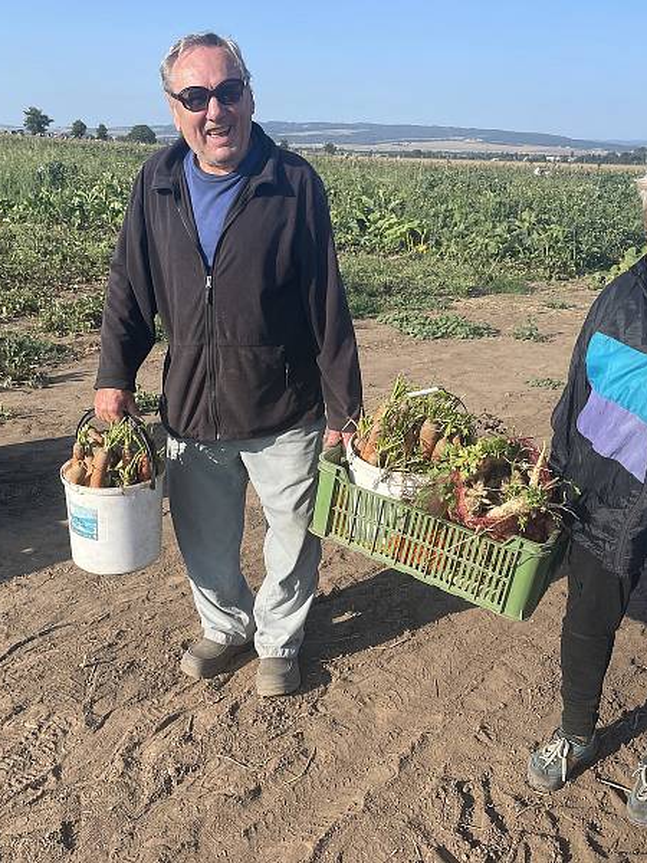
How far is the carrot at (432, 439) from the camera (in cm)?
305.1
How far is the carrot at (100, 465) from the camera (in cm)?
316.0
